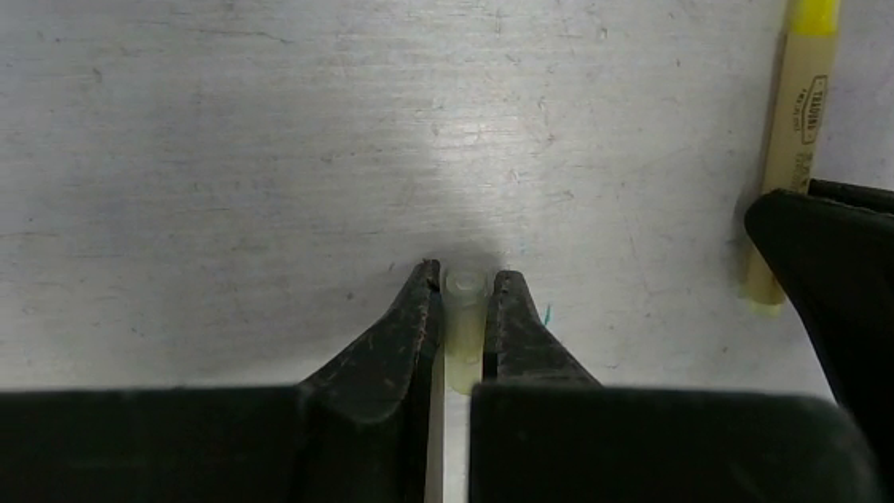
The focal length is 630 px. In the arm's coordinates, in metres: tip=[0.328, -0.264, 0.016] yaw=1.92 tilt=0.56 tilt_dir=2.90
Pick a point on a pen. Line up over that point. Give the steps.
Pen: pixel (808, 54)
Where the gripper would land: (469, 273)
Offset right in the picture ≈ 0.081 m
Offset up in the picture ≈ 0.050 m
Picture right, in the arm's axes = (cos(yaw), sin(yaw)) = (cos(1.92), sin(1.92)) = (-0.342, 0.940)
Picture up, in the arm's axes = (-sin(yaw), cos(yaw)) = (-0.940, -0.342)
Move = offset right * picture right + offset up * picture up = 0.081 * (-0.342, 0.940) + 0.050 * (-0.940, -0.342) = (-0.075, 0.059) m
Goal = tip + move = (0.328, -0.264) + (-0.075, 0.059) = (0.253, -0.205) m
Length of the move = sqrt((-0.075)^2 + 0.059^2) = 0.095 m
Lined up to begin with (within 0.02 m)? 0.095 >= 0.02, so no
